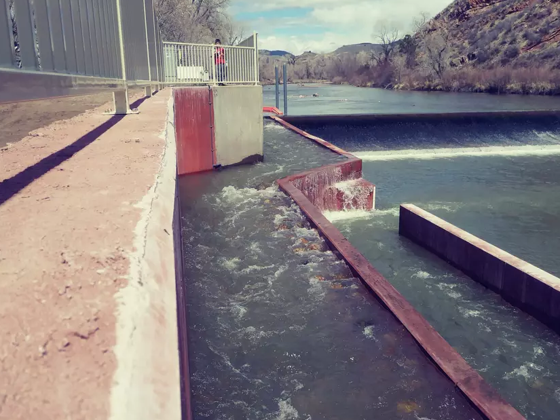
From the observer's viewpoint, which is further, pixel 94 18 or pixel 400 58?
pixel 400 58

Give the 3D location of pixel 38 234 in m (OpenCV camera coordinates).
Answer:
(-0.72, 0.07, 1.49)

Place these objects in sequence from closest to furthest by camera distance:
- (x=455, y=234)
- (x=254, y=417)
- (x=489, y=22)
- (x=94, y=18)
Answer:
(x=254, y=417) < (x=94, y=18) < (x=455, y=234) < (x=489, y=22)

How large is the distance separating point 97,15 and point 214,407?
3275 mm

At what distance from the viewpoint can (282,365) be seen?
3.98 metres

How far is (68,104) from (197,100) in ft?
11.3

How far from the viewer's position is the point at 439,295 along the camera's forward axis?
6789mm

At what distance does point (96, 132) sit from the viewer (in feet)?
14.4

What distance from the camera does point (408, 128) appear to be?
1946 centimetres

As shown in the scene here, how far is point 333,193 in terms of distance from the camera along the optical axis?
404 inches

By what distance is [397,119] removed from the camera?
64.3 feet

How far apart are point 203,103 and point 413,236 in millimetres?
5658

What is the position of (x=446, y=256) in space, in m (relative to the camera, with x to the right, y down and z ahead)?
(2.74, 0.76, 8.08)

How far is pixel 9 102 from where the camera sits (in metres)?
2.01

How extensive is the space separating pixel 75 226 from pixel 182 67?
1171cm

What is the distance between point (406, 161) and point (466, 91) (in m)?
28.5

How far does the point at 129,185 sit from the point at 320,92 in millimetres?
58115

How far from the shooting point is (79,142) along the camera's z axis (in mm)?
3750

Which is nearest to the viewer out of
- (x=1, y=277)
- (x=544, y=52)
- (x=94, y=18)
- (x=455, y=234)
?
(x=1, y=277)

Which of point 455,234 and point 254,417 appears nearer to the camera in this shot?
point 254,417

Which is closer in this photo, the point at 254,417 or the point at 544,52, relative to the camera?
the point at 254,417

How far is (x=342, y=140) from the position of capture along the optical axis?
62.3ft

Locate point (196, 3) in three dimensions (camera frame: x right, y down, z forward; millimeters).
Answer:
(-9140, -22602, 54884)
